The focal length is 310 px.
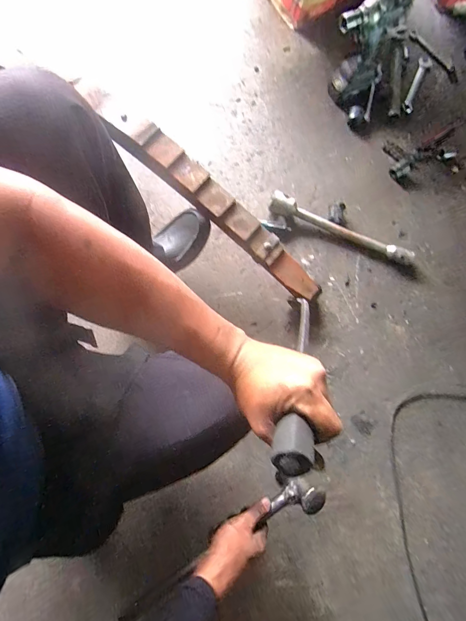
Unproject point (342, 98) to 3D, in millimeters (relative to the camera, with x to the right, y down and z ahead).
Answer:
(332, -641, 952)

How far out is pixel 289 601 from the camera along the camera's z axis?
2.248 feet

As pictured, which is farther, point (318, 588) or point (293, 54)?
point (293, 54)

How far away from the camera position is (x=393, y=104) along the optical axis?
964 mm

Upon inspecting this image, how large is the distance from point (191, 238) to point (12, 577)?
91.7cm

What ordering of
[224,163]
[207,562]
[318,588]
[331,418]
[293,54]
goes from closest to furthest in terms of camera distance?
[331,418]
[207,562]
[318,588]
[224,163]
[293,54]

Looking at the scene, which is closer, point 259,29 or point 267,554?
point 267,554

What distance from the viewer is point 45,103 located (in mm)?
297

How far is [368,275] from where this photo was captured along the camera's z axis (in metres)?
0.85

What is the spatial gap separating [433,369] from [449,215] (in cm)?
44.7

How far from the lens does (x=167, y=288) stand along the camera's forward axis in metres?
0.30

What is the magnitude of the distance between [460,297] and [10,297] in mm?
968

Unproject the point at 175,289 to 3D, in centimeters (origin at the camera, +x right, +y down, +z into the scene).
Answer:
(-5.6, -2.0, 31.0)

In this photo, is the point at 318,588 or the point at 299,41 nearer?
the point at 318,588

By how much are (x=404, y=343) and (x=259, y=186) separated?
1.899ft

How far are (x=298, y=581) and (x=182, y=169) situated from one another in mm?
925

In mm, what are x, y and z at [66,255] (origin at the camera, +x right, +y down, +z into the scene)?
(-138, -46, 260)

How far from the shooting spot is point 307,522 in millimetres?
701

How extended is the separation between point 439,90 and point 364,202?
470mm

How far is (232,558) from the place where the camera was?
452mm

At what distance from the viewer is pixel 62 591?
73.2cm

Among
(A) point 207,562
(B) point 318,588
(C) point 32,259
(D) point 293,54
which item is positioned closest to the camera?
(C) point 32,259

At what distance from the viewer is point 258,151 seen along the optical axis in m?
0.94
